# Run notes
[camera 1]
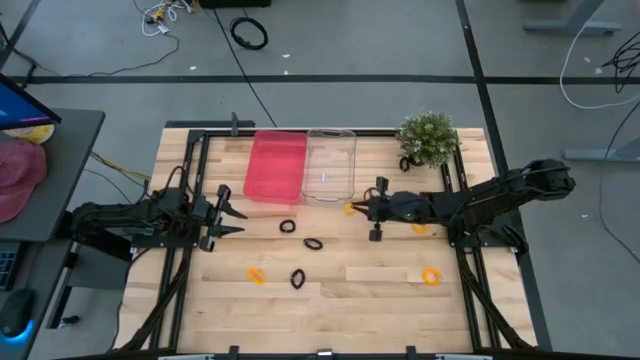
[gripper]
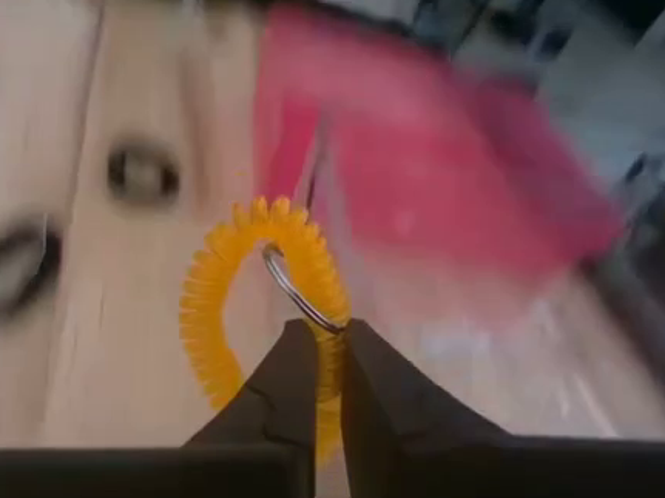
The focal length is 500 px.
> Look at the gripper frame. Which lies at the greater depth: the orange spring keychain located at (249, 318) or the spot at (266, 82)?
The spot at (266, 82)
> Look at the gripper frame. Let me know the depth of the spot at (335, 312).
Approximately 10 centimetres
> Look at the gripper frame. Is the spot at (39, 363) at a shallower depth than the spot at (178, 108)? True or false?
True
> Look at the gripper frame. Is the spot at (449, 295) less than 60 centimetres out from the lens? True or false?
True
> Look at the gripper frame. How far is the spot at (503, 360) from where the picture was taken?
Approximately 32 centimetres
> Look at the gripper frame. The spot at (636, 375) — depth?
Approximately 37 centimetres
